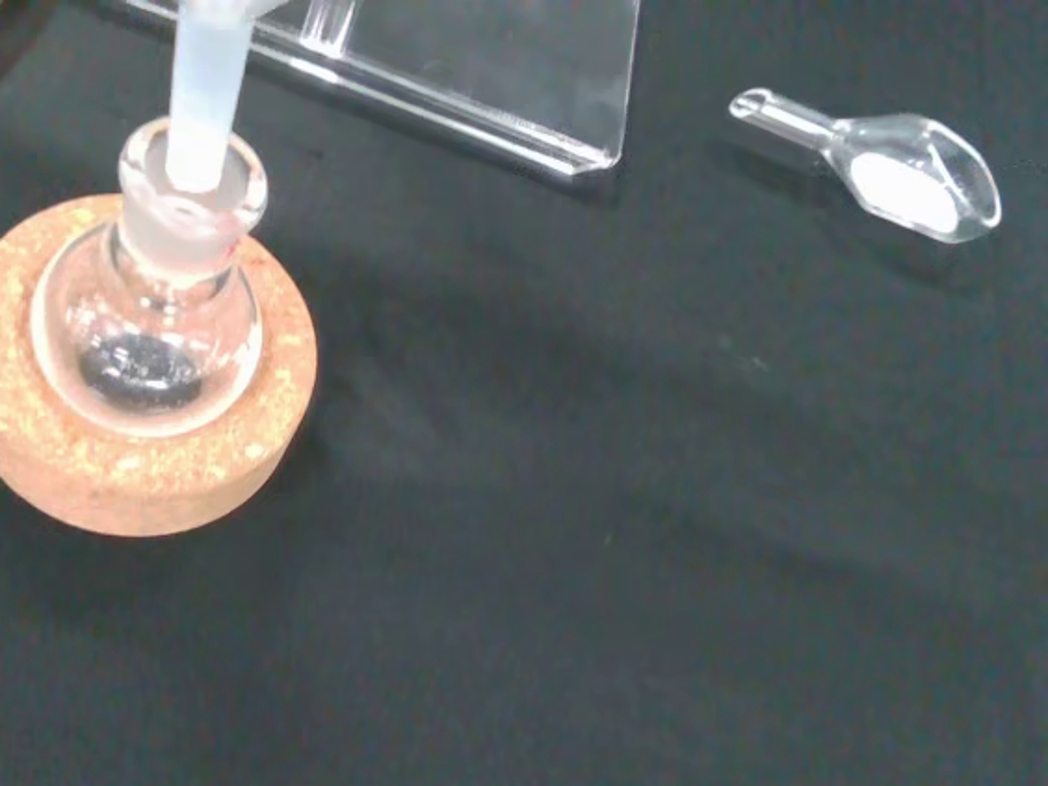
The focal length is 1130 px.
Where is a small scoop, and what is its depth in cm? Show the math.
Pixel: (877, 158)
Opposite edges: (737, 96), (1000, 209)
Size in the image = √((1000 - 737)² + (209 - 96)²) = 286 px
Physical size ≈ 10.6 cm
Distance = focal length · physical size / size in the image = 1130 · 10.6 / 286 = 41.9 cm
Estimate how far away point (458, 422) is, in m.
0.313
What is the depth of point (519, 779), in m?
0.278
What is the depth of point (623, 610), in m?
0.307
